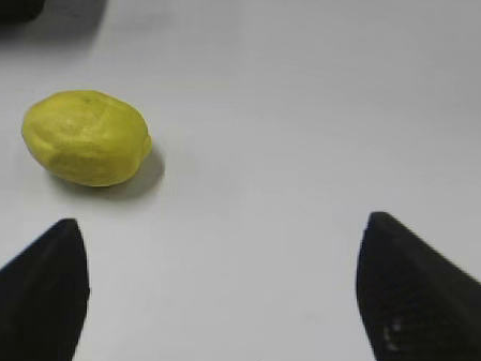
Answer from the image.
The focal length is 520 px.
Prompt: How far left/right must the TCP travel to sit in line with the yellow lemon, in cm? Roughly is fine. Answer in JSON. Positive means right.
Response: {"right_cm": -9}

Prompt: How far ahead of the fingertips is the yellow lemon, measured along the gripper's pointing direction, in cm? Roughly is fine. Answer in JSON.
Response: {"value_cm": 22}

